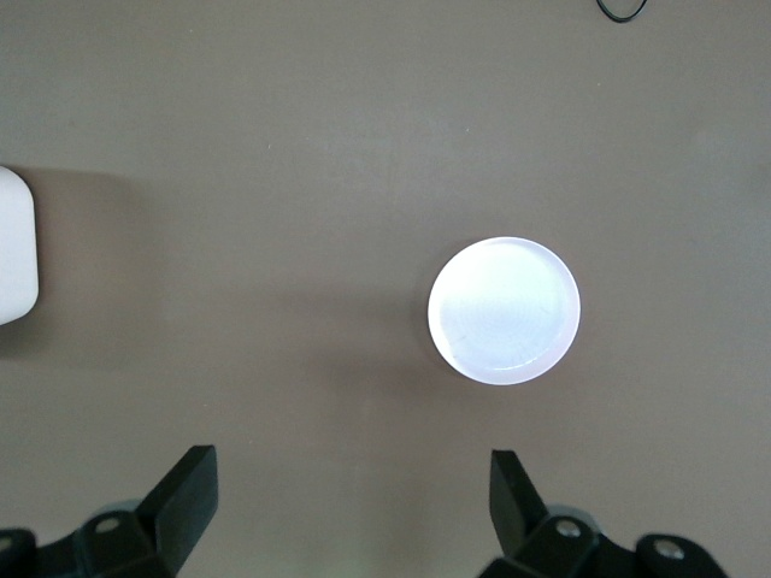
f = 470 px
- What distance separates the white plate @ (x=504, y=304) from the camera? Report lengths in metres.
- 0.578 m
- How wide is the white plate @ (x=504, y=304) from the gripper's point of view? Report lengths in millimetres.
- 185 mm
